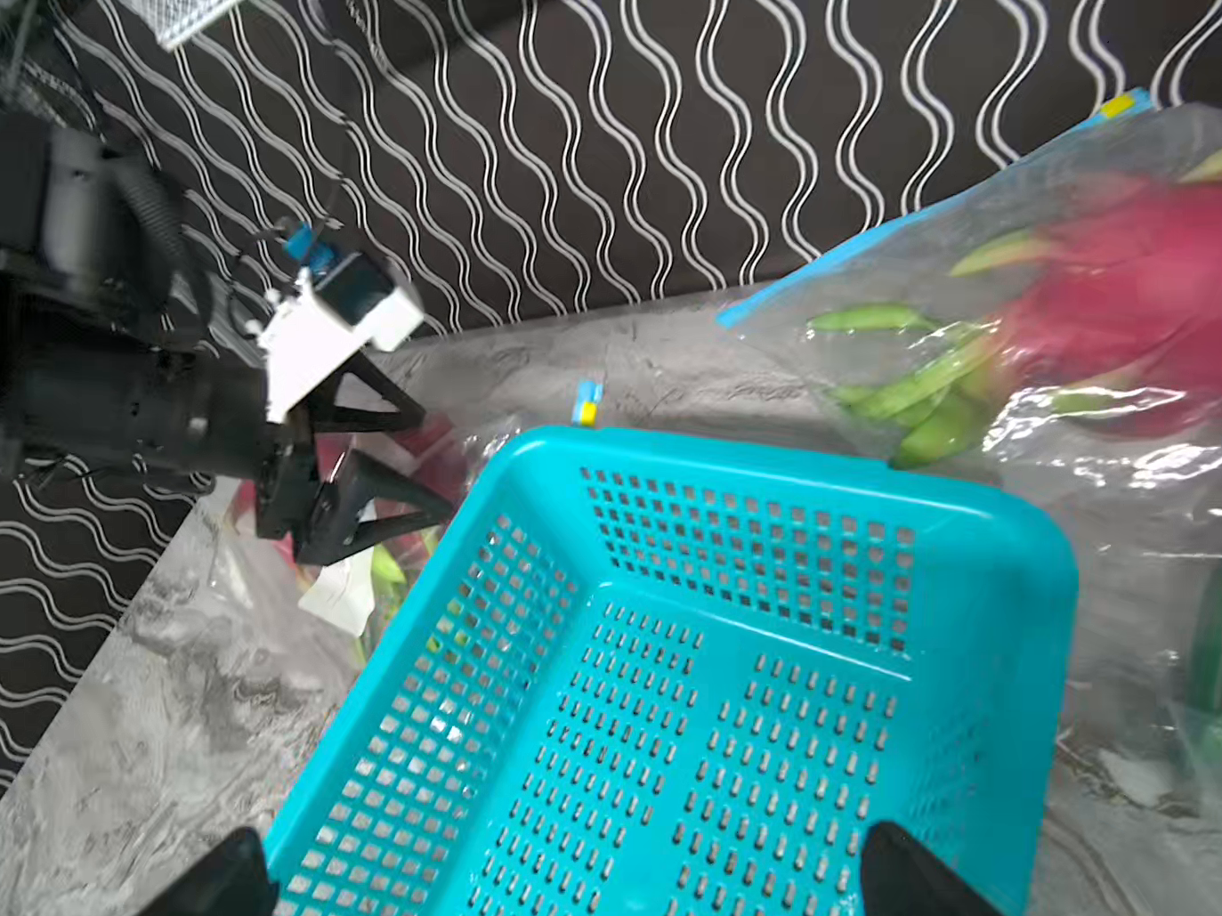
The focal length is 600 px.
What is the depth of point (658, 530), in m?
0.336
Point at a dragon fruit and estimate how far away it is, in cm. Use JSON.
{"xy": [1220, 283], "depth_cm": 24.4}
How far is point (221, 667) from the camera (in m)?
0.524
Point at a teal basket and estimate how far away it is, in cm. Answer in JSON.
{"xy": [716, 651], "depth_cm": 34.6}
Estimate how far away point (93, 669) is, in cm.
60.8
